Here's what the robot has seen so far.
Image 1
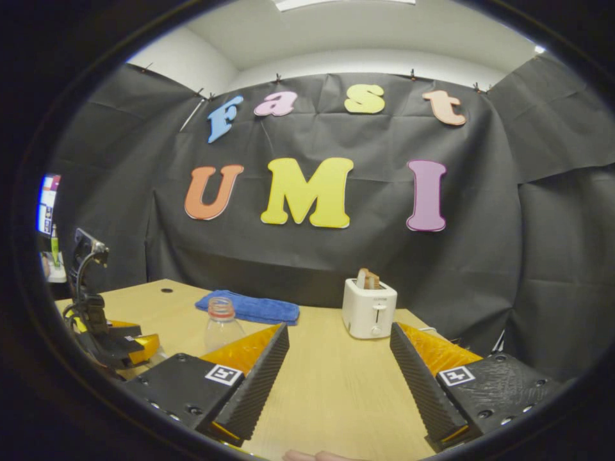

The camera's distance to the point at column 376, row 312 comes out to 47.5 centimeters.
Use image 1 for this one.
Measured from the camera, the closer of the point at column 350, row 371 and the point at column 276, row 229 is the point at column 350, row 371.
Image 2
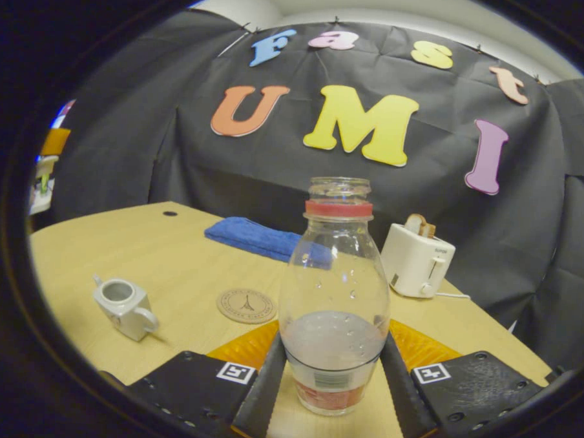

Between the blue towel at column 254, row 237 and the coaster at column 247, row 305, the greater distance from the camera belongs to the blue towel.
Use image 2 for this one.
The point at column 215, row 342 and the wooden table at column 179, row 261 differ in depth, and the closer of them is the point at column 215, row 342.
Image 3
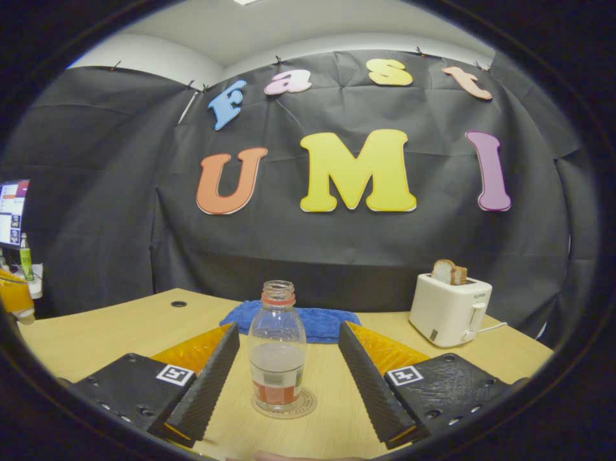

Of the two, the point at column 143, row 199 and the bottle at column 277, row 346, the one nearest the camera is the bottle at column 277, row 346.
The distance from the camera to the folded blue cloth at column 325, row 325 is 45.3 centimeters.
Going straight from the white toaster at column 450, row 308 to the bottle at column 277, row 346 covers 36.5 centimeters.
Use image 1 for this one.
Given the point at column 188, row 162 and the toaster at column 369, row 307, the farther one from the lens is the point at column 188, row 162.
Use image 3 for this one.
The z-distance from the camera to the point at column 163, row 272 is 86.2 centimeters.
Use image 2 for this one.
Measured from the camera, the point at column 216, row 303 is 27.7 centimeters away.
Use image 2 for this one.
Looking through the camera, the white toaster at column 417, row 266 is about 38.4 centimeters away.
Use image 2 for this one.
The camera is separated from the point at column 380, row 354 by 8.7 centimeters.
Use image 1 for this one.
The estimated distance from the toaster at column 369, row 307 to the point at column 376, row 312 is 2.6 centimeters.
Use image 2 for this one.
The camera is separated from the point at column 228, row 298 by 30.0 centimeters.
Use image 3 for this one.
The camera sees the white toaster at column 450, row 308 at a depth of 32.2 centimeters.
